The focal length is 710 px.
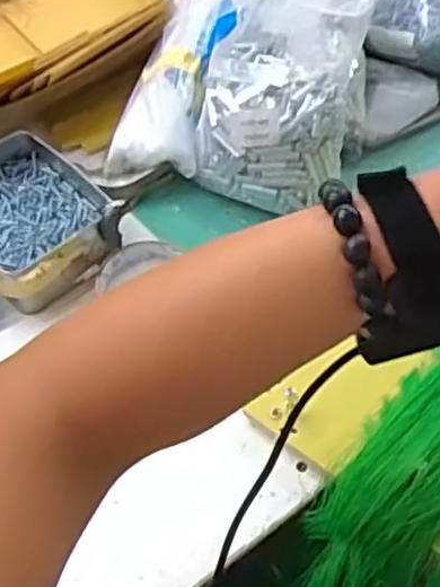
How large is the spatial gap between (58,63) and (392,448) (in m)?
0.466

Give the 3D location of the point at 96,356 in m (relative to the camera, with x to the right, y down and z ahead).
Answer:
(-0.050, 0.026, 0.290)

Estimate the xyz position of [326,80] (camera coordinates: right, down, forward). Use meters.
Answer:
(0.089, -0.177, 0.597)

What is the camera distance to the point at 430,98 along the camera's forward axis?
2.293ft

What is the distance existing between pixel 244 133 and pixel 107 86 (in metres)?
0.220

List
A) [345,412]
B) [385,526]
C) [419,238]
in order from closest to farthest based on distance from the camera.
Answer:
[419,238] → [385,526] → [345,412]

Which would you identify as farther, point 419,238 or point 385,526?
point 385,526

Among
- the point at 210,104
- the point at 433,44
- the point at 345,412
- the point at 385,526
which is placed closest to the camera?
the point at 385,526

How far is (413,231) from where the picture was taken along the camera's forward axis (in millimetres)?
293

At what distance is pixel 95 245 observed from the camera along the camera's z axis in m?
0.599

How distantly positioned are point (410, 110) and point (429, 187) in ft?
1.396

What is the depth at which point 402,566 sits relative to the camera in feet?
1.460

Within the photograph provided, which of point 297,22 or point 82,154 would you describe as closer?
point 297,22

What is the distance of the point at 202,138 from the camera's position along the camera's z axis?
620 mm

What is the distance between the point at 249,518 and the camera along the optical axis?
480 mm

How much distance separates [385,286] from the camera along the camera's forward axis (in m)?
0.297

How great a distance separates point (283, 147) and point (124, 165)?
0.532 feet

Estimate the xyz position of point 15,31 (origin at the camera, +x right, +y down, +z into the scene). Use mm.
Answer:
(-215, -275, 761)

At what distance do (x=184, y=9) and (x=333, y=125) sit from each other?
214 millimetres

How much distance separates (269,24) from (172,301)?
16.35 inches

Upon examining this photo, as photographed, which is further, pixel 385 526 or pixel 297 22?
pixel 297 22

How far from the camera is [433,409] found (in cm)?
45.4

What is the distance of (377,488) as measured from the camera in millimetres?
446
